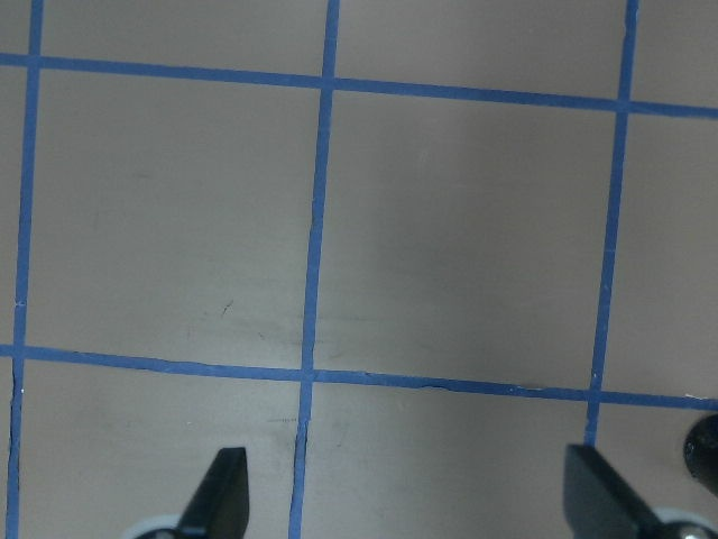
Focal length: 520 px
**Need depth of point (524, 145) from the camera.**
Close to 16.6 inches.

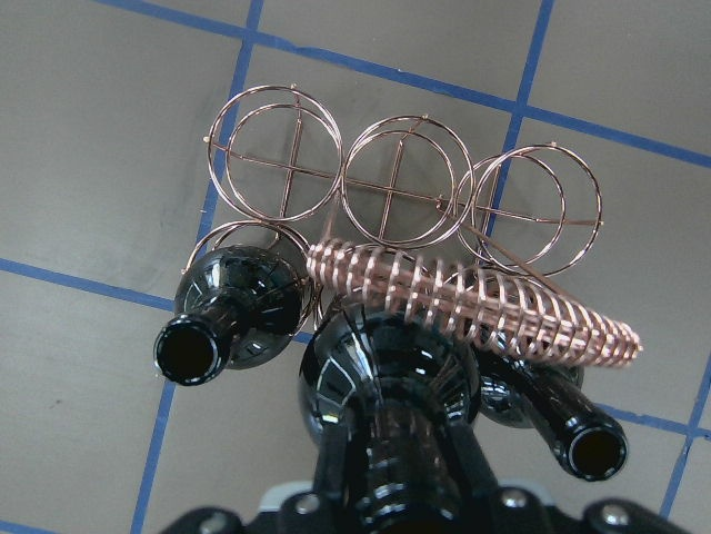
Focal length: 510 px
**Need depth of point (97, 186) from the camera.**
Close to 17.2 inches.

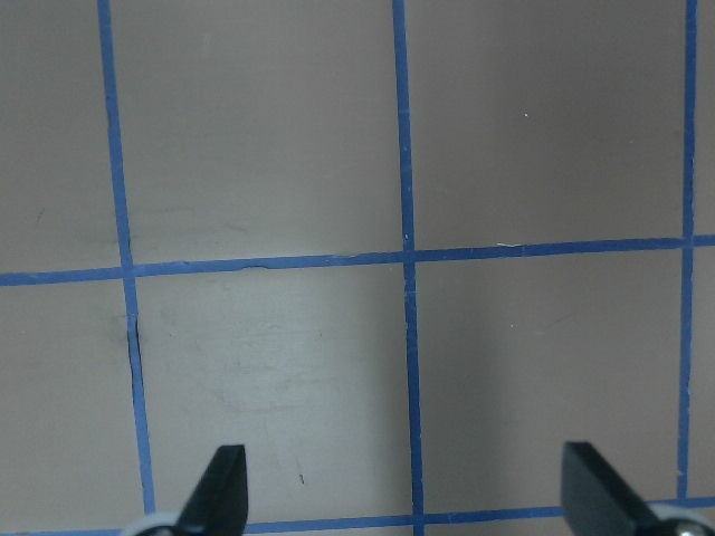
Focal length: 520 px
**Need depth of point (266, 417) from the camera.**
Close to 18.0 inches.

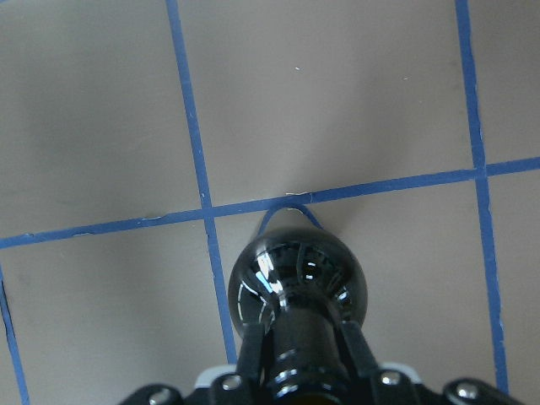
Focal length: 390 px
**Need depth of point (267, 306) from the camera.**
Close to 7.2 inches.

